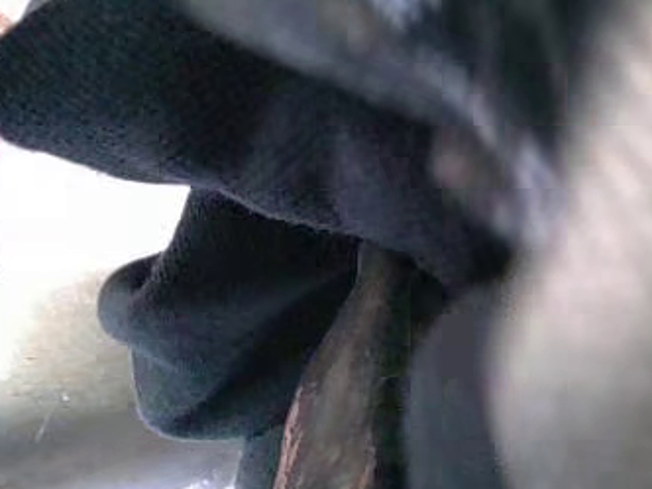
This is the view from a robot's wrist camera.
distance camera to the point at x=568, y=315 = 0.077 m
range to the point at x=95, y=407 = 0.240 m
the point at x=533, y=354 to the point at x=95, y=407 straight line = 0.184 m
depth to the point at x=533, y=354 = 0.080 m
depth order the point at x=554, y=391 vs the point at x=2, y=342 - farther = The point at x=2, y=342
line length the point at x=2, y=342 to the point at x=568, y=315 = 0.214 m
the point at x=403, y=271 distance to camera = 0.079 m
